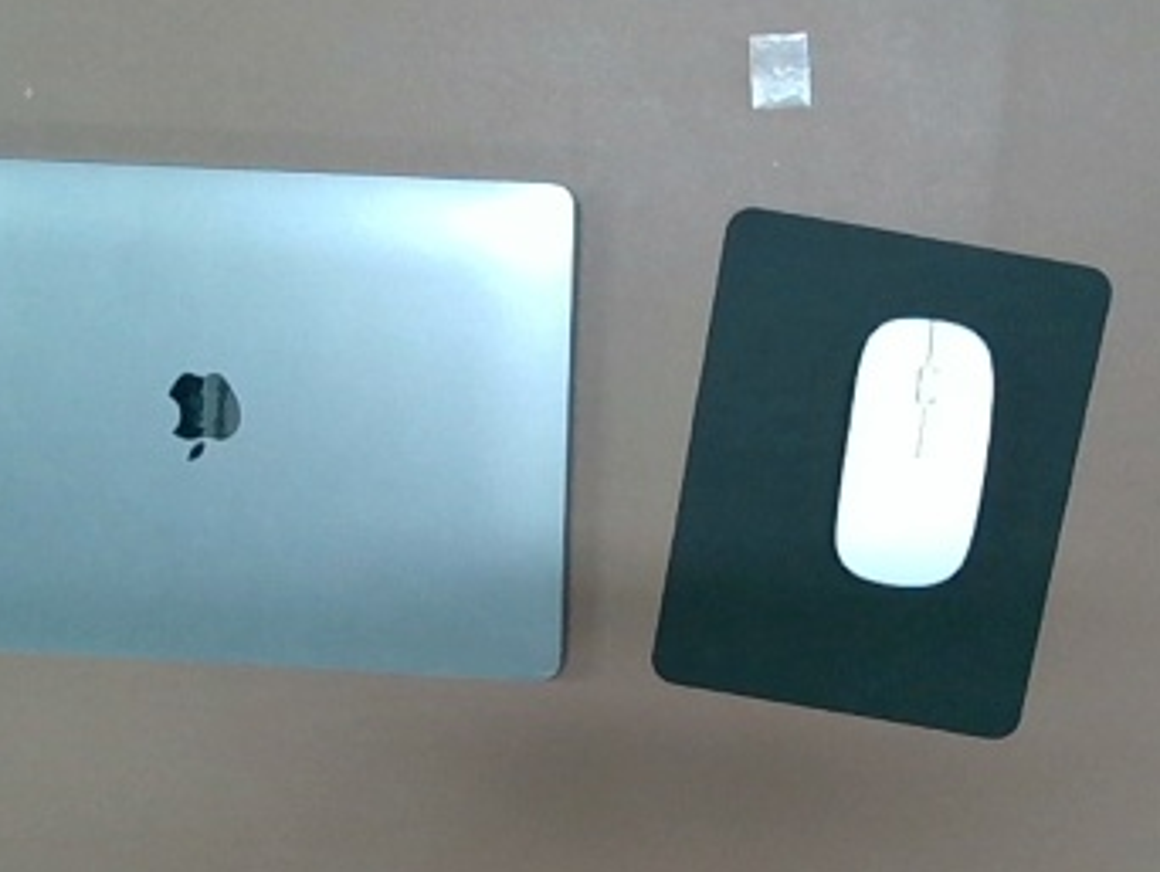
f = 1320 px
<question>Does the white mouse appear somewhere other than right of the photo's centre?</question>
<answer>No</answer>
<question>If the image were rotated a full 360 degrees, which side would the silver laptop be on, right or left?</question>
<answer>Left</answer>
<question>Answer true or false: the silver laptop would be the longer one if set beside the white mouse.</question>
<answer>True</answer>
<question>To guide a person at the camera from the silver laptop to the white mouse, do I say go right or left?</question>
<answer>Right</answer>
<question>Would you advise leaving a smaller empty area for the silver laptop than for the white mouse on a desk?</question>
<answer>No</answer>
